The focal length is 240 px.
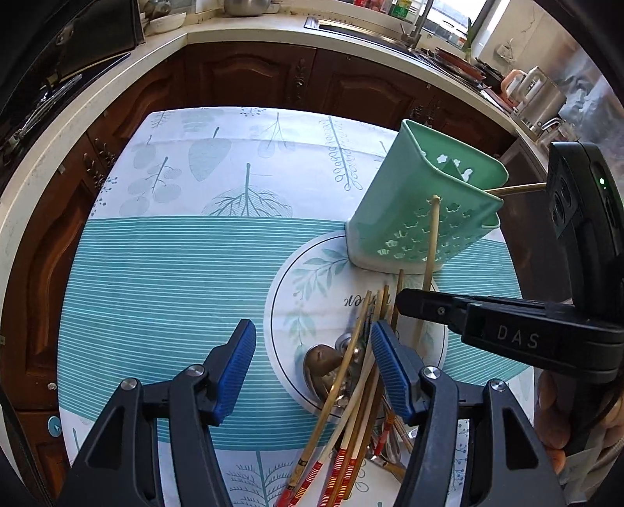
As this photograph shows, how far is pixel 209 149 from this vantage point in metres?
0.26

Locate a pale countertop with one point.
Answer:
(116,74)

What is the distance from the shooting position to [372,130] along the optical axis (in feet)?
1.15

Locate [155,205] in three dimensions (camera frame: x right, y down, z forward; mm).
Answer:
(-167, -64, 214)

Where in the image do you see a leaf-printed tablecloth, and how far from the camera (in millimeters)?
(187, 249), 204 millimeters

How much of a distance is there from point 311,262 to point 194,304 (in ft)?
0.37

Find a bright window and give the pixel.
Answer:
[452, 15]

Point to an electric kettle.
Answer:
(542,84)

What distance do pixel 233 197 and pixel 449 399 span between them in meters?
0.25

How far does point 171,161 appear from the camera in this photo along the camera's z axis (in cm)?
24.2

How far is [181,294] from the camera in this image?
186 mm

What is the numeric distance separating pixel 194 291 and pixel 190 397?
14.4 cm

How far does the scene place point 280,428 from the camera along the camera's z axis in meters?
0.16

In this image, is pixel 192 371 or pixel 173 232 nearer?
pixel 192 371

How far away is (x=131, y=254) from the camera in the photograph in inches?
7.40

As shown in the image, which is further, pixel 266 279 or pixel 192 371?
pixel 266 279

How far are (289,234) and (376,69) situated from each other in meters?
0.54

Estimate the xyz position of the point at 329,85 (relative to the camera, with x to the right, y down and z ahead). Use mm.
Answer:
(50, -465, 497)

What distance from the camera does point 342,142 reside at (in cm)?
31.3

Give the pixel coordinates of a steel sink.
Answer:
(351,29)

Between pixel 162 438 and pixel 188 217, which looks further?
pixel 188 217

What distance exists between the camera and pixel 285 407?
0.17 metres
